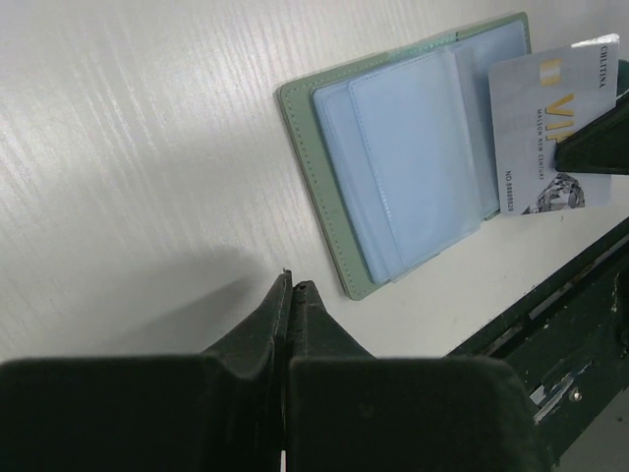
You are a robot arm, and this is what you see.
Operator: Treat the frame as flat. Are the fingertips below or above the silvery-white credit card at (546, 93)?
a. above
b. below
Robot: b
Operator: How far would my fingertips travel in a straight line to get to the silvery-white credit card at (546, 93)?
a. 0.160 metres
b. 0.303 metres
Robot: a
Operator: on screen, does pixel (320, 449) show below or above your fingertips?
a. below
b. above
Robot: a
